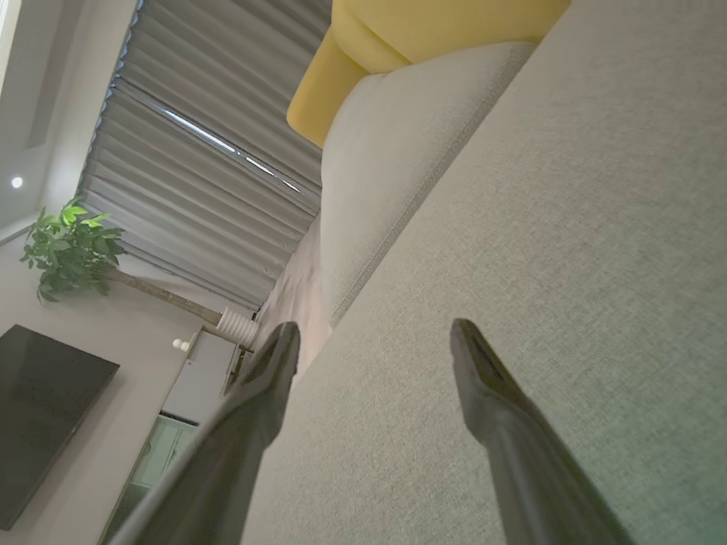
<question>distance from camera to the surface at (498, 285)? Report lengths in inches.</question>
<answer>8.7</answer>
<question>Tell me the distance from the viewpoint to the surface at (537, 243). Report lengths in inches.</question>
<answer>8.4</answer>
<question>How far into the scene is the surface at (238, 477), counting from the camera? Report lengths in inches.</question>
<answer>2.6</answer>
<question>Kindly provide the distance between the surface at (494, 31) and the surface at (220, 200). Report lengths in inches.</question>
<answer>135.8</answer>
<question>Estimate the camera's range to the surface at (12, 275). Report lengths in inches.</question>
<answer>111.8</answer>
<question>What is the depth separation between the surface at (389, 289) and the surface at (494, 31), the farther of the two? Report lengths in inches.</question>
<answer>11.2</answer>
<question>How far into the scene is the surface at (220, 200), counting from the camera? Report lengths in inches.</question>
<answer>145.3</answer>
